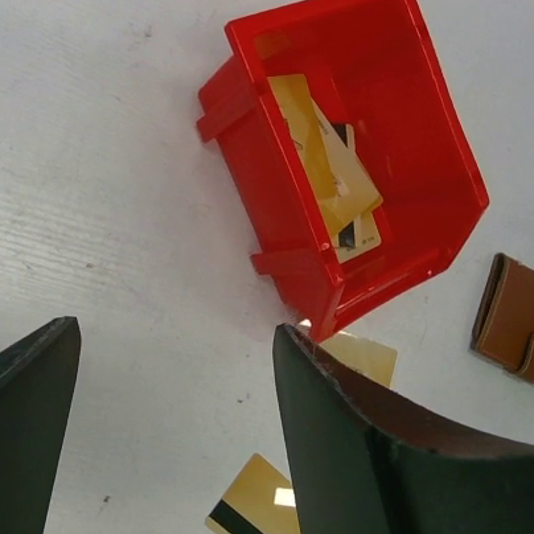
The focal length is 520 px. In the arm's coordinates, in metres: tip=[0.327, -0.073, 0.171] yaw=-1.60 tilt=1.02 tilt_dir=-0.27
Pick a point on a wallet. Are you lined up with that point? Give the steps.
Wallet: pixel (533, 327)
Spot straight below the gripper: (87, 325)
Gap right in the picture ≈ 0.337 m
Gap up in the picture ≈ 0.000 m
Picture right, in the arm's axes = (cos(yaw), sin(yaw)) = (cos(-1.60), sin(-1.60)) = (-0.029, -1.000)
Picture up, in the arm's axes = (-sin(yaw), cos(yaw)) = (1.000, -0.029)
Move = gap right × picture right + gap up × picture up = 0.337 × (-0.029, -1.000) + 0.000 × (1.000, -0.029) = (-0.010, -0.337) m
New position = tip + move = (0.327, -0.073) + (-0.010, -0.337) = (0.317, -0.410) m
Distance to move = √((-0.010)² + (-0.337)²) = 0.337 m
Lined up (within 0.02 m)? 0.337 ≥ 0.02, so no
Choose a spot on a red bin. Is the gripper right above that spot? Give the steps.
Red bin: pixel (360, 44)
Spot straight below the gripper: (87, 325)
Gap right in the picture ≈ 0.151 m
Gap up in the picture ≈ 0.170 m
Picture right, in the arm's axes = (cos(yaw), sin(yaw)) = (cos(-1.60), sin(-1.60)) = (-0.029, -1.000)
Picture up, in the arm's axes = (-sin(yaw), cos(yaw)) = (1.000, -0.029)
Move = gap right × picture right + gap up × picture up = 0.151 × (-0.029, -1.000) + 0.170 × (1.000, -0.029) = (0.166, -0.156) m
New position = tip + move = (0.327, -0.073) + (0.166, -0.156) = (0.493, -0.229) m
Distance to move = √(0.166² + (-0.156)²) = 0.228 m
Lined up (within 0.02 m)? 0.228 ≥ 0.02, so no
